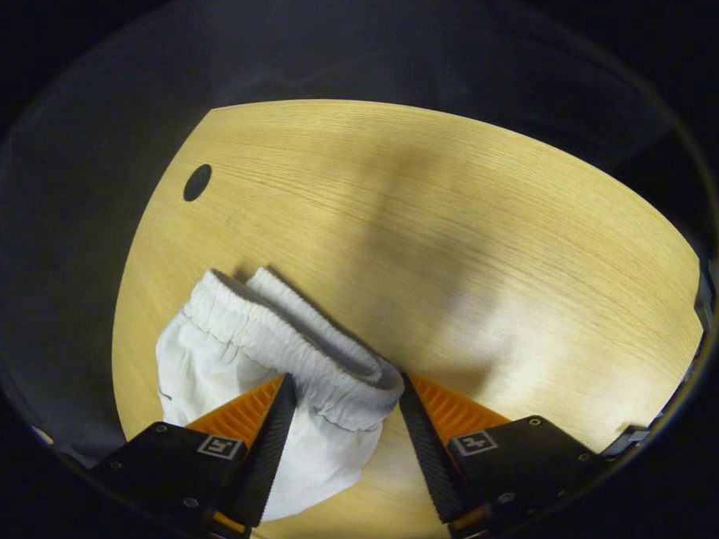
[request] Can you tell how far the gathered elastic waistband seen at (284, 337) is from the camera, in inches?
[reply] 5.5 in
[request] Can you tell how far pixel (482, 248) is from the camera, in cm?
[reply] 14.8 cm
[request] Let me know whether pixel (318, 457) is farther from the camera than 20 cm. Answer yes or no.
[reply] No
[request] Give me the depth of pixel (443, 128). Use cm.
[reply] 17.1 cm
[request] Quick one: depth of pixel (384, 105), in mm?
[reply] 194 mm
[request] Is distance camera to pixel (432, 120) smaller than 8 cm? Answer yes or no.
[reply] No
